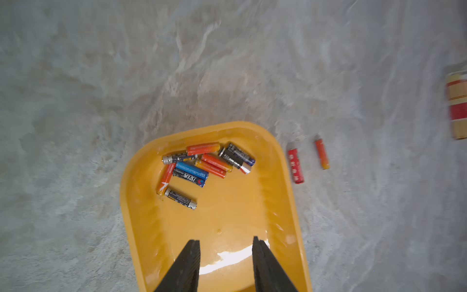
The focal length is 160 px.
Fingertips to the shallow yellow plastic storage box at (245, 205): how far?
Something like 13.2 centimetres.

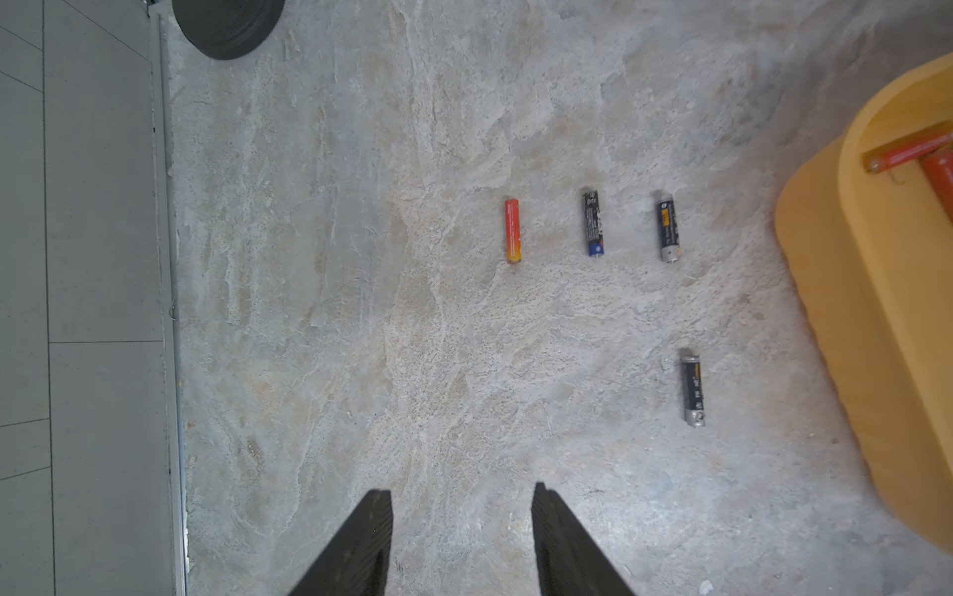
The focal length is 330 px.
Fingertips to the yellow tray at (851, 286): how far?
Something like 21.9 centimetres.

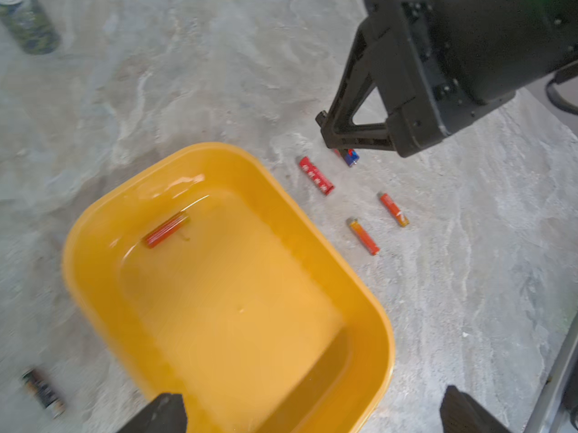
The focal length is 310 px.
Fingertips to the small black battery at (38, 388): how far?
Something like 25.3 centimetres.

